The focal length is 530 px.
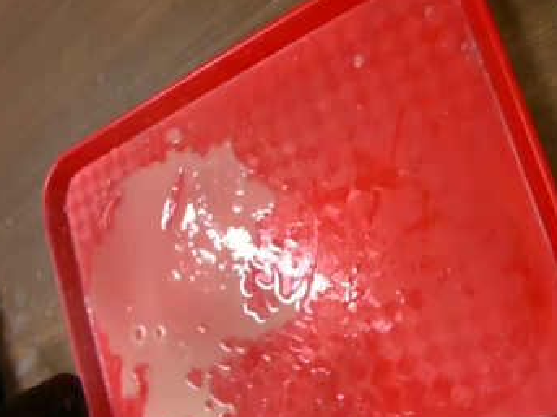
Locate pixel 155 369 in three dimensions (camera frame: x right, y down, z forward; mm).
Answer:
(-98, 130, 438)

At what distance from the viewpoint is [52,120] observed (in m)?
0.52

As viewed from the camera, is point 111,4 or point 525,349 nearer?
point 525,349

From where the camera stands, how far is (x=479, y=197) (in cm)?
29.2

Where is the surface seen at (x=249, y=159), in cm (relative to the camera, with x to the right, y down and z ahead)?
(-2.0, -3.5, 38.4)

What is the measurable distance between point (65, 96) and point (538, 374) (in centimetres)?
45.3

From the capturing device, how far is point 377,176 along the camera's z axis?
0.33 meters

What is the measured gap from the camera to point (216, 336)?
0.40 metres

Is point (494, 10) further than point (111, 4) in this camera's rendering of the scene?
No

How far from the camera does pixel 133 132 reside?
447 mm

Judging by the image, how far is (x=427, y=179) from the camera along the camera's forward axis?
1.017 feet

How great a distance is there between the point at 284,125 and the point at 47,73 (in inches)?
11.00

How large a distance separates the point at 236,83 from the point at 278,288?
15.1 cm

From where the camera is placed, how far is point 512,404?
11.01 inches

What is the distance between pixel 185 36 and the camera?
1.392ft

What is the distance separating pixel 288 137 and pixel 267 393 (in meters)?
0.18

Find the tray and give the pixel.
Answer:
(476,242)

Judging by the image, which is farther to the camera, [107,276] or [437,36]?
[107,276]
